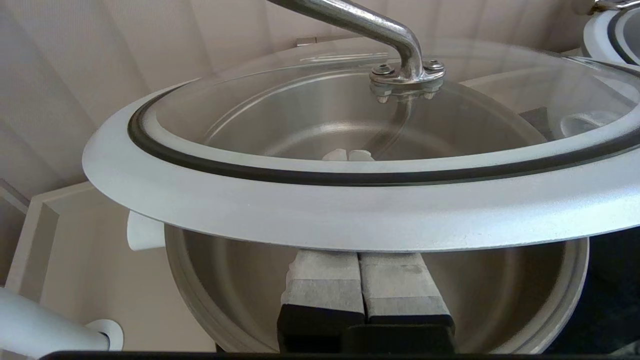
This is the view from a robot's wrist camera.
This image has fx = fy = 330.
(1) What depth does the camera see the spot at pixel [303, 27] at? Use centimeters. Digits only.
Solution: 40.8
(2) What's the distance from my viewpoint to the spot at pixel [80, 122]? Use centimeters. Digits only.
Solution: 38.6
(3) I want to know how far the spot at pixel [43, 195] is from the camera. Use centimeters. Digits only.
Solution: 40.2
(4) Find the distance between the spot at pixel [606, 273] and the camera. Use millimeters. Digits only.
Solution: 340
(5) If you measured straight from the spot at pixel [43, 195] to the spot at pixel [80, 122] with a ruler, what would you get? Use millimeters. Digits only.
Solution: 106
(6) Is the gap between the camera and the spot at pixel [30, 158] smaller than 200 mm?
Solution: no
